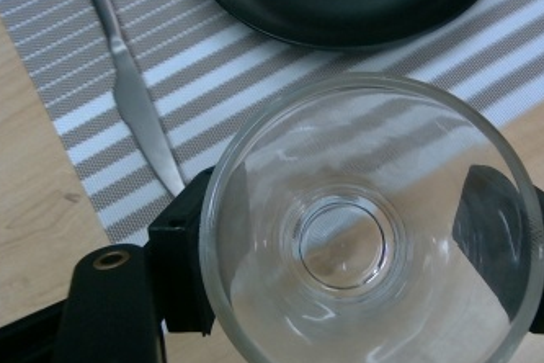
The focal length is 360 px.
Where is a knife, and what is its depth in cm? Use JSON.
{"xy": [133, 102], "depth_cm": 22.4}
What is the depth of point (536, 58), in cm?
22.8
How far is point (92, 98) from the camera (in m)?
0.226
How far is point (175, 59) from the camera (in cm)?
23.1
